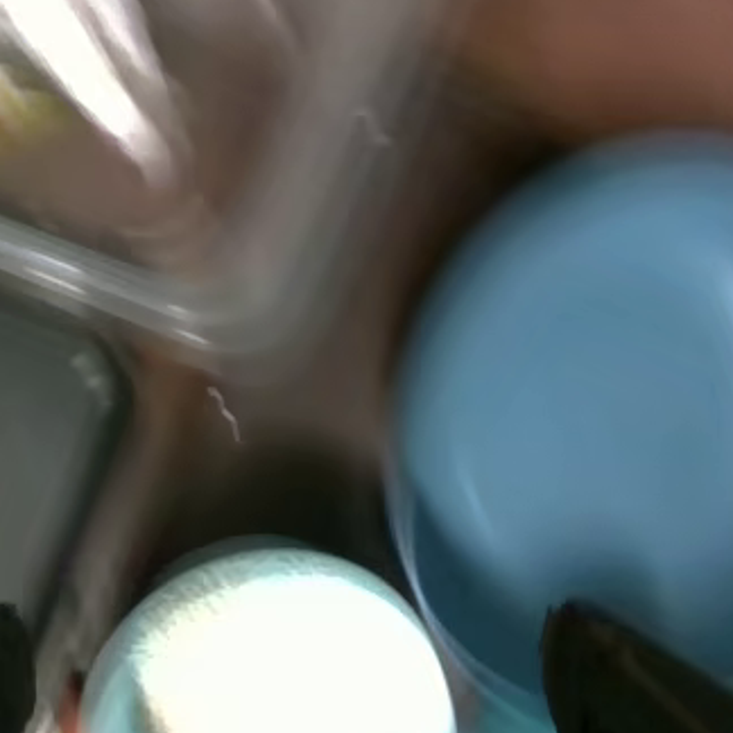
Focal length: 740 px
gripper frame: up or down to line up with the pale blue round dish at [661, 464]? down
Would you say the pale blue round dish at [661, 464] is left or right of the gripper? right
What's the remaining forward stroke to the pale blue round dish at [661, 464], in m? about 0.185 meters
